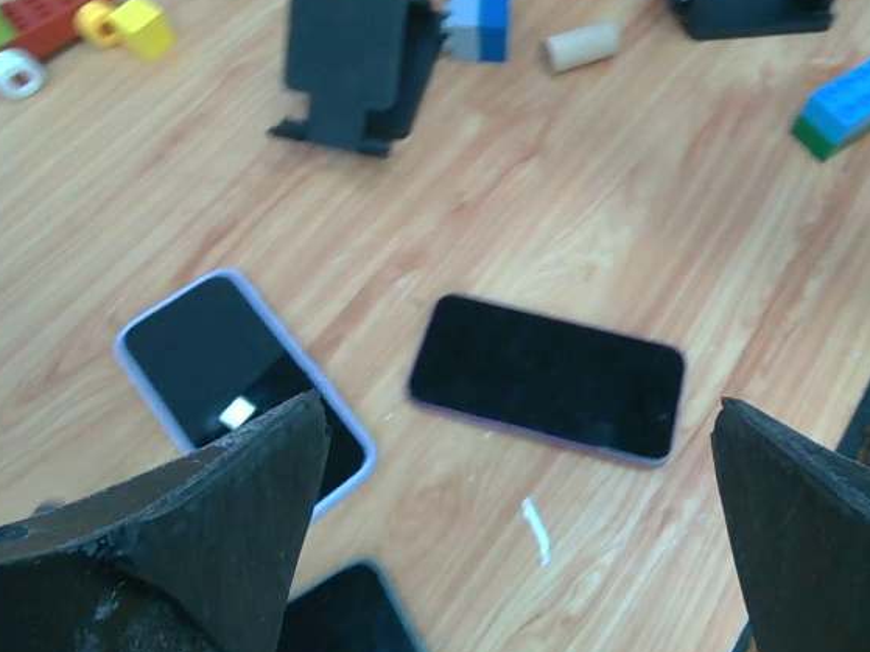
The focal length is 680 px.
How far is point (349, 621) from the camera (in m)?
0.315
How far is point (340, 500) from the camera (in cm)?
34.5
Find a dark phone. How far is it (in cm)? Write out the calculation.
Position in the image: (556, 378)
Edge pixels: (420, 348), (677, 409)
Apparent size = √((677 - 420)² + (409 - 348)²) = 264 px
Real size ≈ 14.4 cm
Distance = focal length × real size / apparent size = 680 × 14.4 / 264 = 37.1 cm
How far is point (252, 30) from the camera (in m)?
0.475
